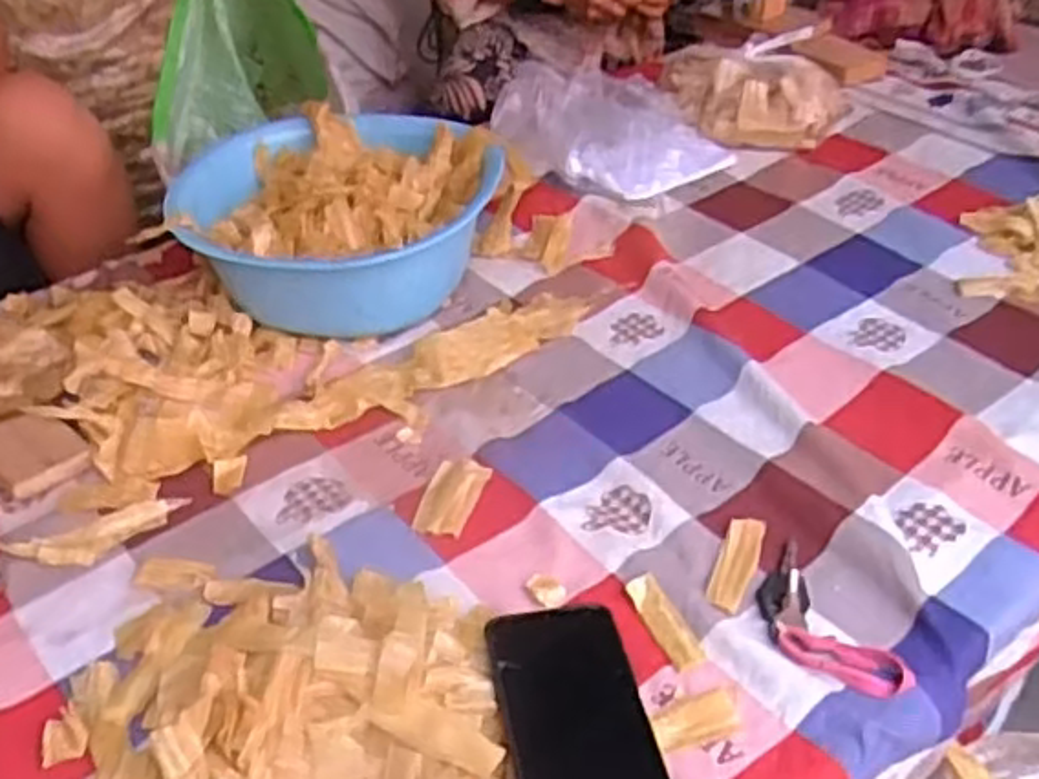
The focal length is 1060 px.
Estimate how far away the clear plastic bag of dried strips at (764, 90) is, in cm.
112.9
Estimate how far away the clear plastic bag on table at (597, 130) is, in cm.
110.6
